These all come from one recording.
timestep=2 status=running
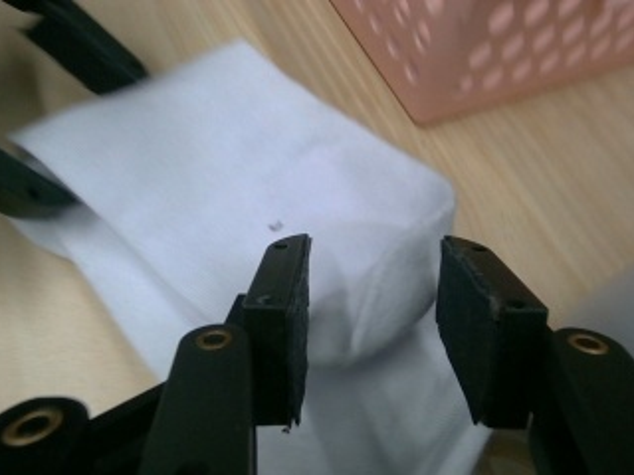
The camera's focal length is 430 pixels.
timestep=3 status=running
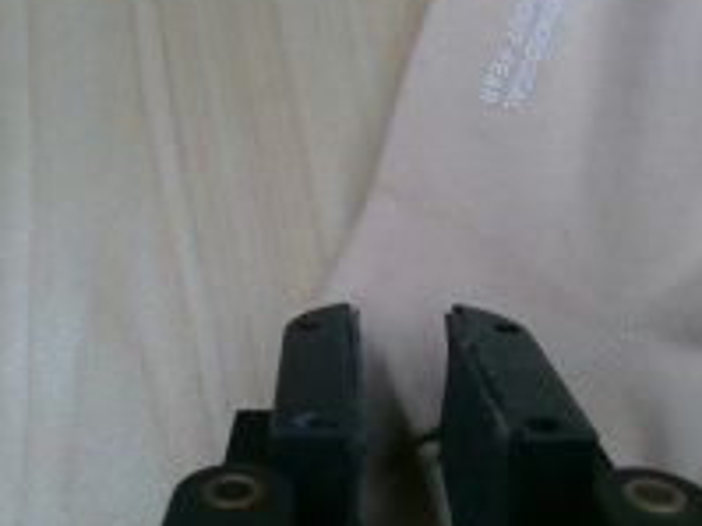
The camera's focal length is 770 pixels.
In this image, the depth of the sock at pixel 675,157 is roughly 11 centimetres.
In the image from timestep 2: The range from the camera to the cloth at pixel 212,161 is 15 centimetres.
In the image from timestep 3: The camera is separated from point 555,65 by 13 centimetres.
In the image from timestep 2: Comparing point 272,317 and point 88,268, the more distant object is point 88,268.
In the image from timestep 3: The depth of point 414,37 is 14 centimetres.
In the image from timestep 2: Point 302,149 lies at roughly 16 centimetres from the camera.
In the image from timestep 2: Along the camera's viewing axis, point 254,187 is 14 centimetres out.
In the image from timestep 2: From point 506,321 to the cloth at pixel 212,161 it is 11 centimetres.
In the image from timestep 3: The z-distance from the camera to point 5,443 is 11 centimetres.
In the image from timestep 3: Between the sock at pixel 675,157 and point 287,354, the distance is 7 centimetres.
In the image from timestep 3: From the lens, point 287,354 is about 8 centimetres away.
